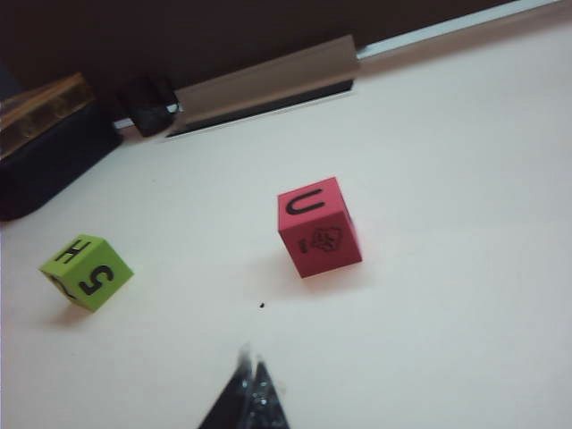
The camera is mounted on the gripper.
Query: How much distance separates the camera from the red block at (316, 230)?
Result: 29.5 cm
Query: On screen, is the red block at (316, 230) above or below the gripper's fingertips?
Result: above
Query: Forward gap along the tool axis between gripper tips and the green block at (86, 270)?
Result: 23.1 cm
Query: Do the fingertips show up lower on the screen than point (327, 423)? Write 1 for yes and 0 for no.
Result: 0
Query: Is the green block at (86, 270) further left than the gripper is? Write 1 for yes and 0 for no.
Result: 1
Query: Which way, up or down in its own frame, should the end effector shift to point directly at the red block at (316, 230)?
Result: down
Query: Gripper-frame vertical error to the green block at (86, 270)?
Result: down: 16.3 cm
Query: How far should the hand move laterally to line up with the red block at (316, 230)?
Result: right: 2.4 cm
